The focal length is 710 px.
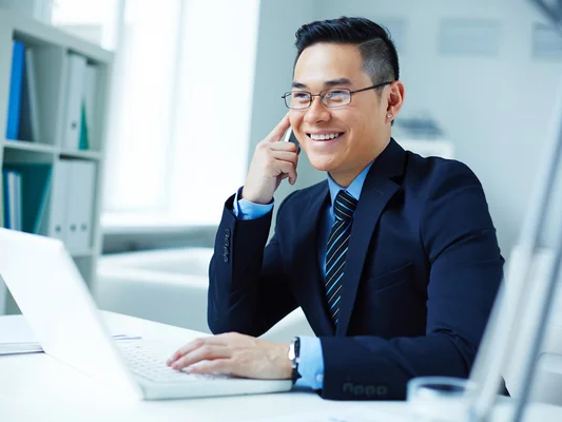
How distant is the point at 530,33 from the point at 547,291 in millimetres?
5810

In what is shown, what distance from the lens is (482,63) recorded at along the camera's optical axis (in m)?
5.85

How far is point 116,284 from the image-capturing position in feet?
10.5

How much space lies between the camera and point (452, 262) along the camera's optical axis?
1368 mm

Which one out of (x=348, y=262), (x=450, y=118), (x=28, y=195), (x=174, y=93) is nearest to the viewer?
(x=348, y=262)

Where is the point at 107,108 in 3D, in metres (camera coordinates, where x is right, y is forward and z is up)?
(-0.73, 2.99, 0.43)

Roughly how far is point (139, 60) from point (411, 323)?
3578 mm

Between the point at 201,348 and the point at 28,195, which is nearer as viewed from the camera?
the point at 201,348

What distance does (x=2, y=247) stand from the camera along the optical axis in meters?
1.09

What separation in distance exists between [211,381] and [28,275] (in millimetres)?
314

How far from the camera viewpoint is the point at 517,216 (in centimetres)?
576

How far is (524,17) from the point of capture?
5.79 m

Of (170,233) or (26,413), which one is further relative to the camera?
(170,233)

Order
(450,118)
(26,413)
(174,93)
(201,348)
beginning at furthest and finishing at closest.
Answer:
1. (450,118)
2. (174,93)
3. (201,348)
4. (26,413)

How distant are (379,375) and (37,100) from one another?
6.81 feet

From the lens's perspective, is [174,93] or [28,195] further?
[174,93]

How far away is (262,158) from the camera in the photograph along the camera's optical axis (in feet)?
5.55

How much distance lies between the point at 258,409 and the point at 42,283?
1.18ft

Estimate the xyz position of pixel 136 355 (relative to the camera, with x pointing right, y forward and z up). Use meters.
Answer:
(-0.24, 1.17, -0.24)

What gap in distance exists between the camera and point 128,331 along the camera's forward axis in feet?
4.64

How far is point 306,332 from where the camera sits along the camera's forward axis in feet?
9.68

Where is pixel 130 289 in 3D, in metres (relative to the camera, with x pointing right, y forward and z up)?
(-0.68, 3.18, -0.35)

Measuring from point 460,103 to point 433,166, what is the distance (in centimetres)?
452
